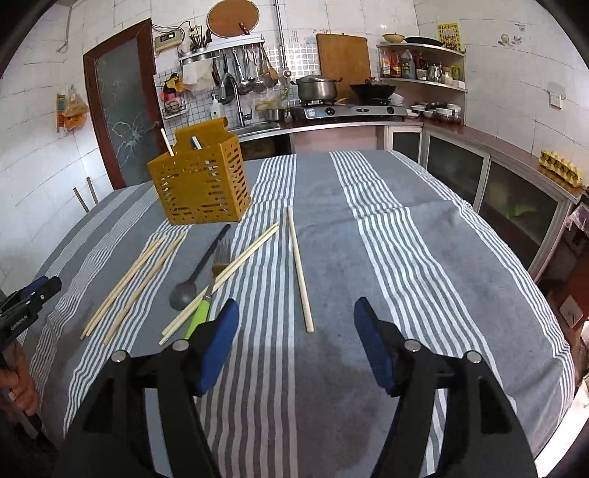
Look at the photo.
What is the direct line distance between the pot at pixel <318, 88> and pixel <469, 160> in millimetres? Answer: 963 mm
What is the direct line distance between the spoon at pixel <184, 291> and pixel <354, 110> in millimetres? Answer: 1288 mm
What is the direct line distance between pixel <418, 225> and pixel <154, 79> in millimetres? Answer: 1811 mm
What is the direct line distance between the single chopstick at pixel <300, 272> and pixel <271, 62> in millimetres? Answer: 1633 mm
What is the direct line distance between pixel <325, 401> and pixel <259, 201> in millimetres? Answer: 341 mm
